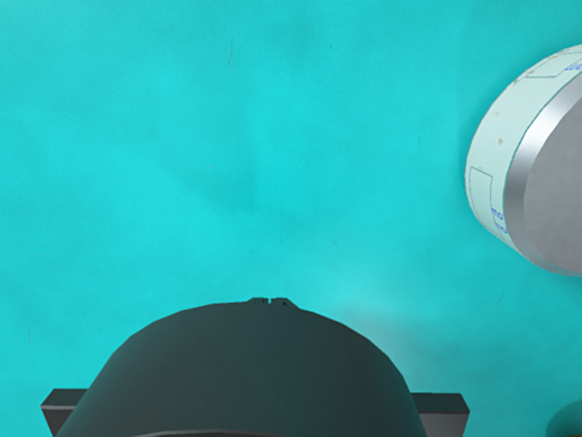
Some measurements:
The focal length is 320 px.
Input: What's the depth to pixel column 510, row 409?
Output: 20.5cm
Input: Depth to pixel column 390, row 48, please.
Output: 12.1cm
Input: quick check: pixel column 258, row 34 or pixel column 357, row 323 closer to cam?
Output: Pixel column 258, row 34
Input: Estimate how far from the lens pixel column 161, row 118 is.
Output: 12.9cm
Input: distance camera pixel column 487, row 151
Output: 12.1cm
